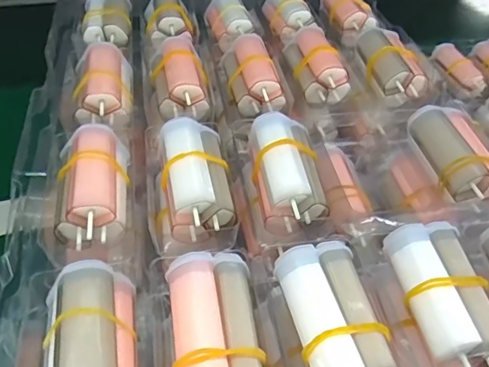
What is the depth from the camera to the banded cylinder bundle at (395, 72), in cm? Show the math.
Opposite edges: (368, 28), (408, 101)
Real size across the line of sight: about 6.1 cm
Apparent size = sqrt((408 - 368)^2 + (101 - 28)^2) = 83 px
Focal length: about 480 px
Depth = focal length * real size / apparent size = 480 * 6.1 / 83 = 35.3 cm
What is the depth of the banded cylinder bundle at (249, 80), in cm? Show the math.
Opposite edges: (239, 35), (262, 112)
Real size across the line of sight: about 5.7 cm
Apparent size = sqrt((262 - 239)^2 + (112 - 35)^2) = 80 px
Depth = focal length * real size / apparent size = 480 * 5.7 / 80 = 34.2 cm
